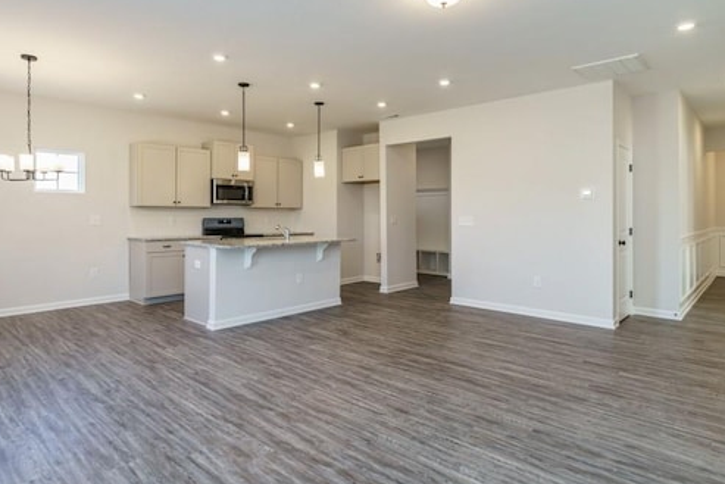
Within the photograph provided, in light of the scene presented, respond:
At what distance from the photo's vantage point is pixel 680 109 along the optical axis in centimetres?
557

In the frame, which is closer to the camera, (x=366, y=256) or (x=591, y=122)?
(x=591, y=122)

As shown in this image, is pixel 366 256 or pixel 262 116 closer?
pixel 262 116

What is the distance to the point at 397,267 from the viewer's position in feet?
24.9

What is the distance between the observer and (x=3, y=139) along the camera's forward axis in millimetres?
5480

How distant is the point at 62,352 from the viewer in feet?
13.7

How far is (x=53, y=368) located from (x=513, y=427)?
11.7 feet

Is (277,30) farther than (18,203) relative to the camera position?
No

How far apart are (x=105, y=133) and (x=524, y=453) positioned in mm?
6473

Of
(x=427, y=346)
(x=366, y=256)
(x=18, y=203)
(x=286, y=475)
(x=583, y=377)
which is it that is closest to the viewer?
(x=286, y=475)

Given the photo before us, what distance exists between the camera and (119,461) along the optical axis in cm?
238

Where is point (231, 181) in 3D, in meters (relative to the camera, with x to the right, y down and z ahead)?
(-2.16, -1.00, 7.42)

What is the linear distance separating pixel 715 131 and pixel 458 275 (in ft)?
18.0

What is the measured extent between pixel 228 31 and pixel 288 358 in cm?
280

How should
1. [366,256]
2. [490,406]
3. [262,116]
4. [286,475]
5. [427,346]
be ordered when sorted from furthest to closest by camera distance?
[366,256]
[262,116]
[427,346]
[490,406]
[286,475]

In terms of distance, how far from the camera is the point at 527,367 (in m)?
3.85

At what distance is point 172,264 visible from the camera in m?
6.54

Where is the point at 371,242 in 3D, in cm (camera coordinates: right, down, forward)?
(16, -1, 851)

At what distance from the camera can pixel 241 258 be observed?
17.0ft

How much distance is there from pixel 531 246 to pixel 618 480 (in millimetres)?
3722

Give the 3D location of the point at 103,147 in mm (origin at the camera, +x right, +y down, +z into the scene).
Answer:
(-3655, -1330, 6304)

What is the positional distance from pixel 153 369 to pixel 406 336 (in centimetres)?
241

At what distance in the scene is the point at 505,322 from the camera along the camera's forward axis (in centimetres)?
537
